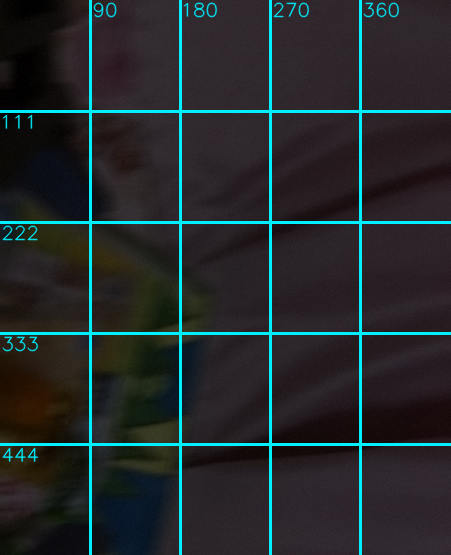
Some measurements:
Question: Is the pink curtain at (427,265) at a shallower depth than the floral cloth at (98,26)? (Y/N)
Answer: N

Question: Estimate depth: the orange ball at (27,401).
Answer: 25.5 cm

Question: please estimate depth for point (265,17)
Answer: 44.6 cm

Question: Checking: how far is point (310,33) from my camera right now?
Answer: 45.2 cm

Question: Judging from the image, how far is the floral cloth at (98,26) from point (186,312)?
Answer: 26.2 cm

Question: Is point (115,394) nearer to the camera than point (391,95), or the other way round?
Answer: point (115,394)

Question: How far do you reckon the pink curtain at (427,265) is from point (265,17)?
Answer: 27.8 cm

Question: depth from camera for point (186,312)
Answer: 46.5 cm

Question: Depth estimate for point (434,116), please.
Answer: 45.1 cm

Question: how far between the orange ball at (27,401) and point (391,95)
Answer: 42.2 cm

